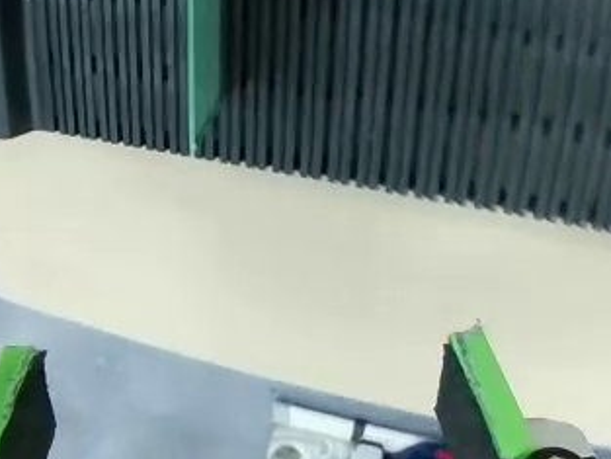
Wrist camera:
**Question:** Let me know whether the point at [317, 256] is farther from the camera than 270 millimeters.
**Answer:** Yes.

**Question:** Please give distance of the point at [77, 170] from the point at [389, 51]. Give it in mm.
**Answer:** 227 millimeters.

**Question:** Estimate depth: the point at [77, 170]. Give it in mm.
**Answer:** 449 millimeters.

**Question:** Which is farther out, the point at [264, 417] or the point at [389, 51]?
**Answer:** The point at [264, 417].

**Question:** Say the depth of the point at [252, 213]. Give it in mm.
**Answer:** 419 millimeters.

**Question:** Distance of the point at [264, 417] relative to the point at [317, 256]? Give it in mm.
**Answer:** 1413 millimeters.

